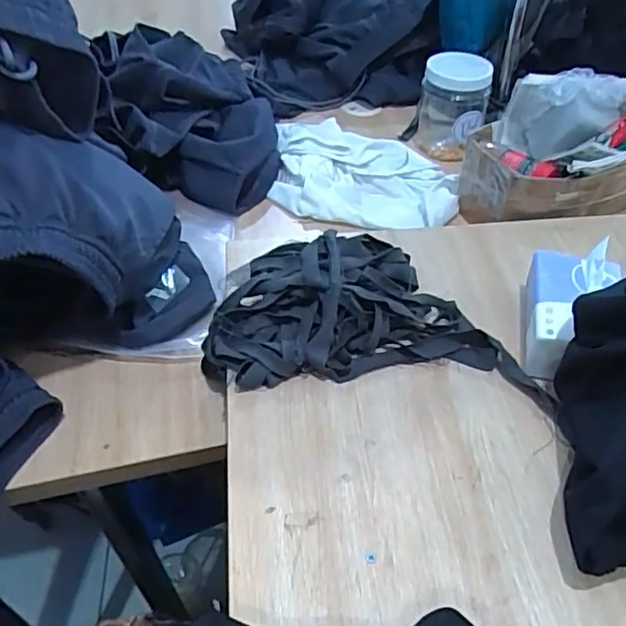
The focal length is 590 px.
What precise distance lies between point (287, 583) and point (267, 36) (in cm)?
88.8

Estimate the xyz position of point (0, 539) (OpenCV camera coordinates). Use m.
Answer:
(-0.621, 0.456, 1.246)

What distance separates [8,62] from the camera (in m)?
0.490

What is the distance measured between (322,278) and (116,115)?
15.97 inches

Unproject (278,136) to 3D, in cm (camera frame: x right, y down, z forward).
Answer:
(-4.4, -24.0, 82.7)

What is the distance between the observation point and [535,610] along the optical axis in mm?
381

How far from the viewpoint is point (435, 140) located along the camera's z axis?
35.11 inches

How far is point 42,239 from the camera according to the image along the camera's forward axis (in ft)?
1.593

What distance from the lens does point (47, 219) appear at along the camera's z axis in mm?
494

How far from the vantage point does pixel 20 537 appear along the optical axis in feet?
4.113

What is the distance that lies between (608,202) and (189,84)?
563mm

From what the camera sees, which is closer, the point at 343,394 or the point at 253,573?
the point at 253,573

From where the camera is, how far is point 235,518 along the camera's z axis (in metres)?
0.436

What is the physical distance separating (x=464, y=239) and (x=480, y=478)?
0.310 m

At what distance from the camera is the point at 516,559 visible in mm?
406

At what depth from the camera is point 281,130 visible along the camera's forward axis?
0.850 m

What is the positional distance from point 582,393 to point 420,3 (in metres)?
0.728

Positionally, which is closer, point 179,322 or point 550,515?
point 550,515

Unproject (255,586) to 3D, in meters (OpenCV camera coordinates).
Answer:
(-0.038, 0.185, 0.401)

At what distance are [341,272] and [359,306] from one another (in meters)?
0.035

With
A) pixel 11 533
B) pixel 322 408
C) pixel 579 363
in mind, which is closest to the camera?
pixel 579 363

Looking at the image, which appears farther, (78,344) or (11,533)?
(11,533)

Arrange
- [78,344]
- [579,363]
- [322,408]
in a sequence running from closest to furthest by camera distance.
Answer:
[579,363], [322,408], [78,344]
